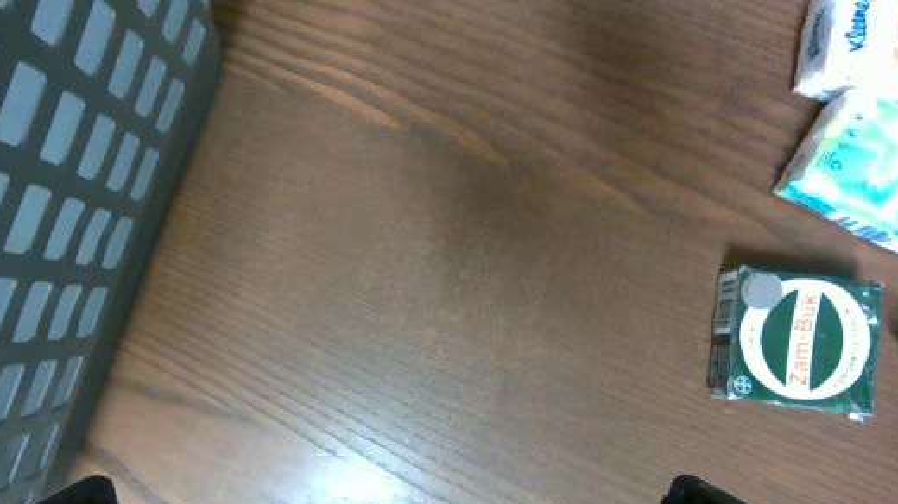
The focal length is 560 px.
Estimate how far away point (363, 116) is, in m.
0.314
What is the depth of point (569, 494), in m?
0.289
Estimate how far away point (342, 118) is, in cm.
31.6
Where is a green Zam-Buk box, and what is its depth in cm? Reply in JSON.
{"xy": [796, 320], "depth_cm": 25.6}
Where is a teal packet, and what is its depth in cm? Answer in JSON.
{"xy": [857, 175], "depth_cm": 25.2}
